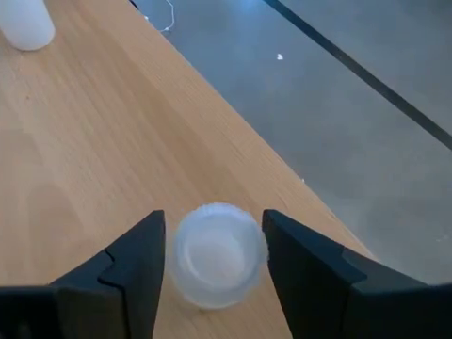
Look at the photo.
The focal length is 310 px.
the 3d offset from hand to the white-capped jar at x=212, y=253 in hand frame
(in cm)

0.3 cm to the left, 0.4 cm down and 1.3 cm back.

